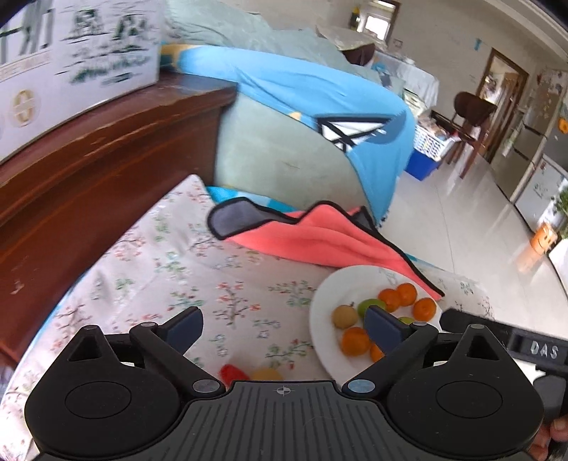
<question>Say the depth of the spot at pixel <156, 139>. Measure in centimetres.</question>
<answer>27.1</answer>
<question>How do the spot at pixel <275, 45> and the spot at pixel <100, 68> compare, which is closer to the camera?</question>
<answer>spot at pixel <100, 68></answer>
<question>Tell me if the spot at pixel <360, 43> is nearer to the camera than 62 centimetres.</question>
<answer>No</answer>
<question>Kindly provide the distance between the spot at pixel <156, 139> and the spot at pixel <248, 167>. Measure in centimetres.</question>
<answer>20.2</answer>
